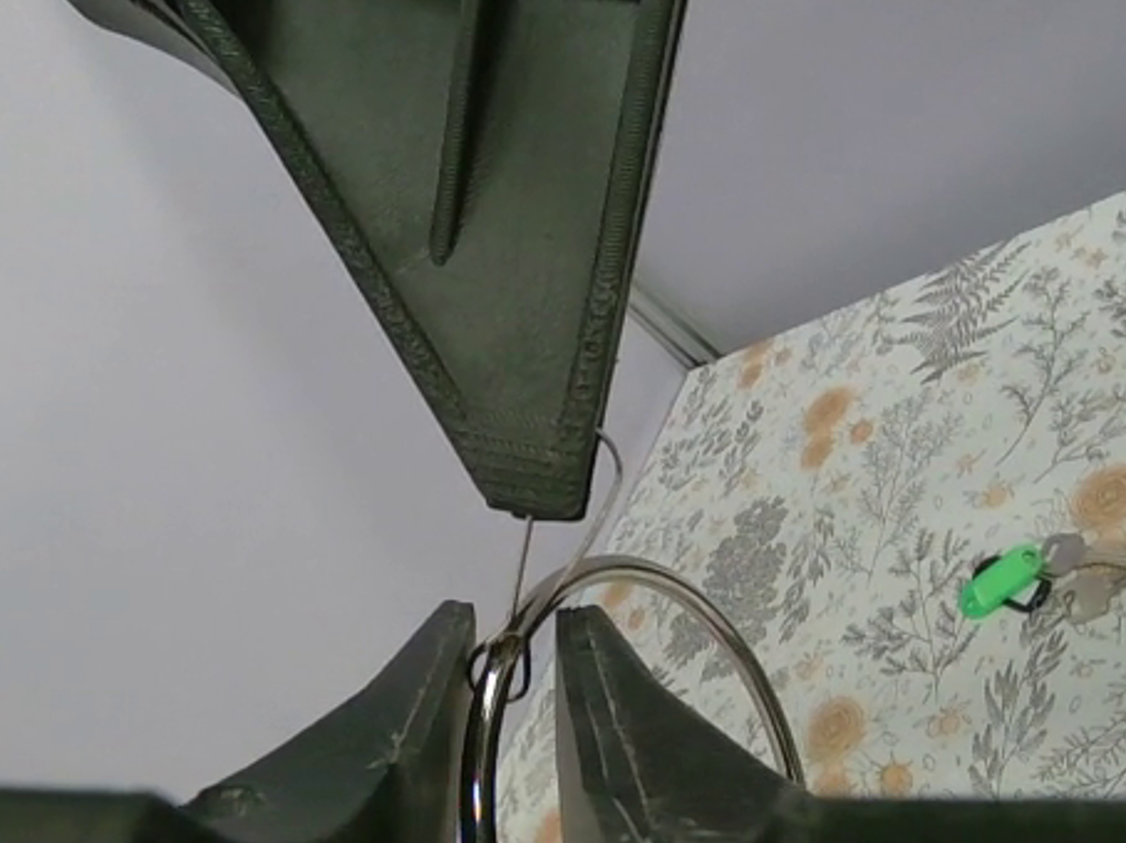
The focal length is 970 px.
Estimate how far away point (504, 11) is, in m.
0.119
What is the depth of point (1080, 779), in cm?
39.8
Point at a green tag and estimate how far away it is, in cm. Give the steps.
Position in the image: (1018, 566)
Edges: (960, 608), (1040, 554)
Size in pixels = sqrt((1040 - 960)**2 + (608 - 554)**2) = 97 px
True size ~ 4.7 cm
Depth = focal length * true size / size in pixels = 970 * 4.7 / 97 = 47.0 cm
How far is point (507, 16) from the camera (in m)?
0.119
